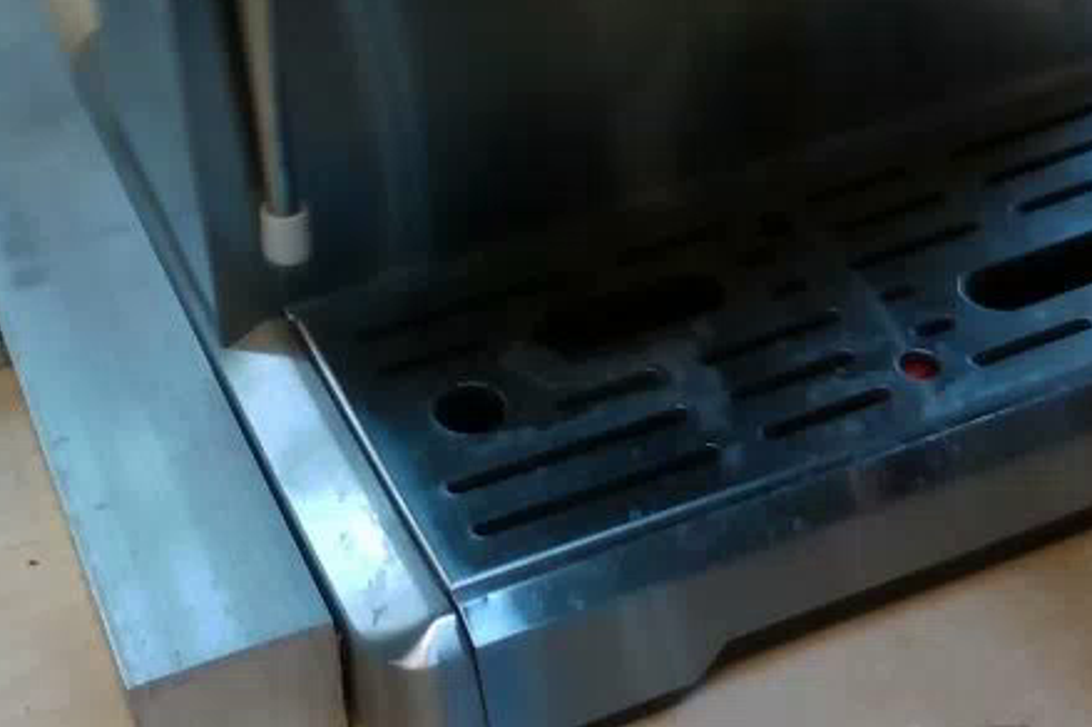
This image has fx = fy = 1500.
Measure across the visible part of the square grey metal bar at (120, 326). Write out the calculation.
True size ~ 5.0 cm
Edges: (13, 363), (180, 306)
Apparent size = sqrt((180 - 13)**2 + (363 - 306)**2) = 176 px
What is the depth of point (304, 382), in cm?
40.7
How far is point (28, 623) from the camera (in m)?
0.427
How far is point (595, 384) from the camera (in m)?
0.395
